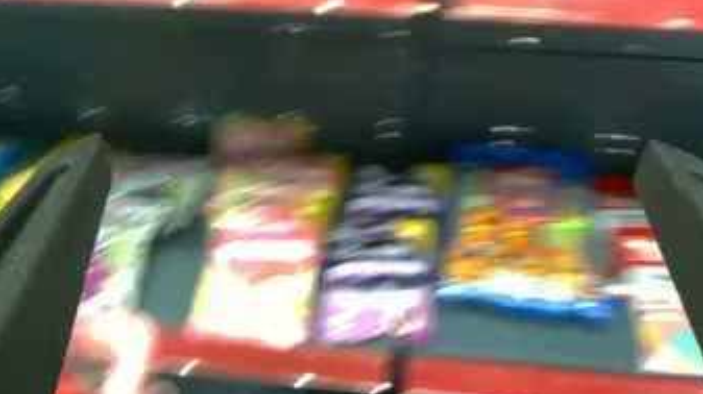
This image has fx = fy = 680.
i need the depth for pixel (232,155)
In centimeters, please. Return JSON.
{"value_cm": 87.9}
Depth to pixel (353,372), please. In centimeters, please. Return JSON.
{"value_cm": 68.6}
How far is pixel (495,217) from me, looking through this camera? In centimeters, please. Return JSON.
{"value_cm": 76.2}
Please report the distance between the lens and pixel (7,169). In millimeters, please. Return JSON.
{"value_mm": 850}
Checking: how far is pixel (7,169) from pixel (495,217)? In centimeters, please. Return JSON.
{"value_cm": 61.0}
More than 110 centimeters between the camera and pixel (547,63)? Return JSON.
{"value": false}
